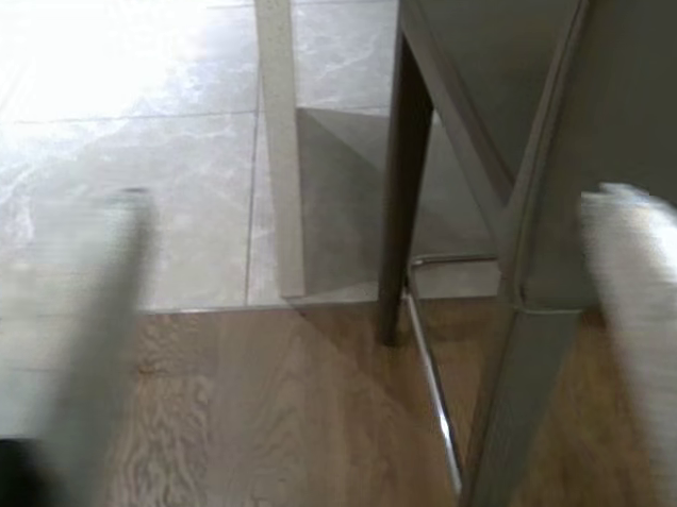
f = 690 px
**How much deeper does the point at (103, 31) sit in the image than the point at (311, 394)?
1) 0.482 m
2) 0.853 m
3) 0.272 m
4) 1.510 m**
2)

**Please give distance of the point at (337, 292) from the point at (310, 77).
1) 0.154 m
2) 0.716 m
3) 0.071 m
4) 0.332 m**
2)

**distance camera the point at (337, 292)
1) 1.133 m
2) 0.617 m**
1)

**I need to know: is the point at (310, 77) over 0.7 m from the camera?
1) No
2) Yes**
2)

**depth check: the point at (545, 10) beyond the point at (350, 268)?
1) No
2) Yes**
1)

